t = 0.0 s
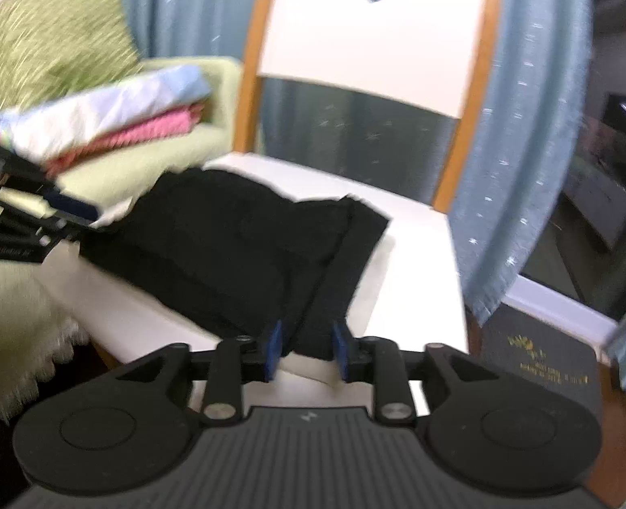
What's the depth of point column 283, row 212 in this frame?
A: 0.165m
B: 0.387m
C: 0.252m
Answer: C
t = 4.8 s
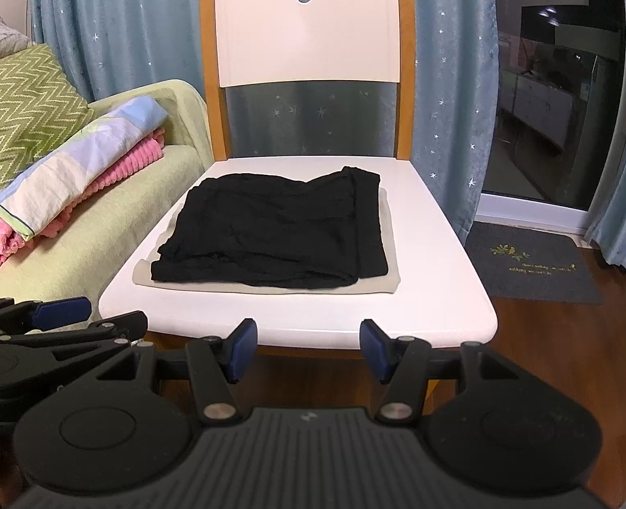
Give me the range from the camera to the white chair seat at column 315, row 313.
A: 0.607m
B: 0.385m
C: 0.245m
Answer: C
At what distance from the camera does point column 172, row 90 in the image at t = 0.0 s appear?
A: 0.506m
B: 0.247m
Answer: A
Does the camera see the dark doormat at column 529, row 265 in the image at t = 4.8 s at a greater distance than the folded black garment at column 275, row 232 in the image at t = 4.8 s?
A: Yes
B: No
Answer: A
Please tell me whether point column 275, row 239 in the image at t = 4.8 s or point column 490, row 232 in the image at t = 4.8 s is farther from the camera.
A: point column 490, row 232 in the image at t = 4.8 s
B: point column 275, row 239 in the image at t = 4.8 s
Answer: A
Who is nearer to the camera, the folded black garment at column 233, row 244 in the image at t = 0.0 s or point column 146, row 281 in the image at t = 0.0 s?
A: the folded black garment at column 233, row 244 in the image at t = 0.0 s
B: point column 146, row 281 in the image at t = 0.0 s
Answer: B
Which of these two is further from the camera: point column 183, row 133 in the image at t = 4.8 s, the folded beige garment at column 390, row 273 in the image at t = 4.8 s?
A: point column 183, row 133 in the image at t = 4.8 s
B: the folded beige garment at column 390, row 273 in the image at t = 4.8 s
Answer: A
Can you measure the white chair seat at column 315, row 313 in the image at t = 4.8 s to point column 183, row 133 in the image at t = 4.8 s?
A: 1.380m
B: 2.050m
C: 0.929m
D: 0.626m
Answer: D
